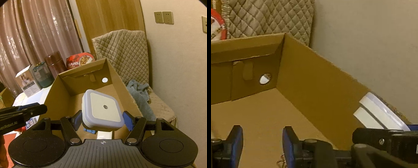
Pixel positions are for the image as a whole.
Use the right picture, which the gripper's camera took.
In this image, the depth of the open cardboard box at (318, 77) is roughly 38.4 centimetres.
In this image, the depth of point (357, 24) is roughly 85.3 centimetres.
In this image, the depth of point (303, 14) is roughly 84.0 centimetres.
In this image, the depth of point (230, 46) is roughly 35.0 centimetres.
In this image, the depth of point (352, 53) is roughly 90.6 centimetres.
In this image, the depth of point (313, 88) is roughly 40.0 centimetres.
